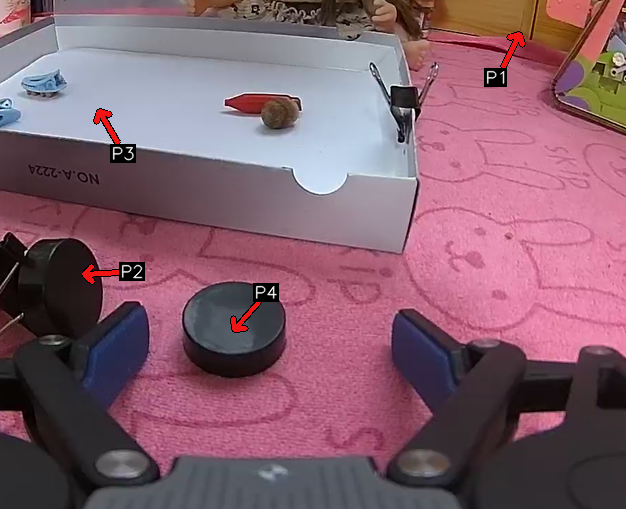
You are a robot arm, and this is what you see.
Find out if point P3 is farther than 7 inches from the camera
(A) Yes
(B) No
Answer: A
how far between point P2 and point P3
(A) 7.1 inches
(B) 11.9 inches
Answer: A
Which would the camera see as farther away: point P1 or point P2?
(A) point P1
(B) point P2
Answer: A
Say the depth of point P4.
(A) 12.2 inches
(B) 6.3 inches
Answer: B
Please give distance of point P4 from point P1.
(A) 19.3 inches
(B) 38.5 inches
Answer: A
